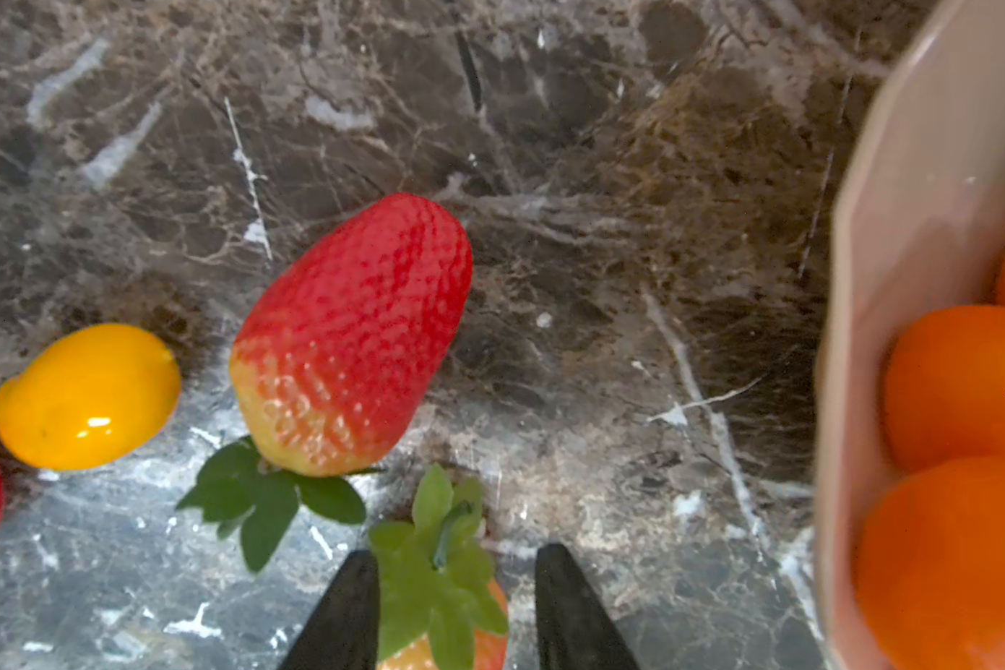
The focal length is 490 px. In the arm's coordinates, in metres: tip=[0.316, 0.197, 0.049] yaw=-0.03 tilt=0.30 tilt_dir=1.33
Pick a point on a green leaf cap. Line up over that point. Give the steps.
Green leaf cap: pixel (441, 663)
Spot straight below the gripper: (446, 491)
Offset right in the picture: about -0.002 m
Offset up in the picture: about -0.028 m
Picture right, in the arm's axes = (cos(yaw), sin(yaw)) = (cos(-0.03), sin(-0.03)) = (1.000, -0.030)
Picture up, in the arm's axes = (-sin(yaw), cos(yaw)) = (0.030, 1.000)
Move = offset right * picture right + offset up * picture up = -0.002 * (1.000, -0.030) + (-0.028) * (0.030, 1.000) = (-0.003, -0.028) m
New position = tip + move = (0.316, 0.197) + (-0.003, -0.028) = (0.313, 0.169) m
Distance to move = sqrt((-0.003)^2 + (-0.028)^2) = 0.028 m
Lined up already (within 0.02 m)? 0.028 >= 0.02, so no
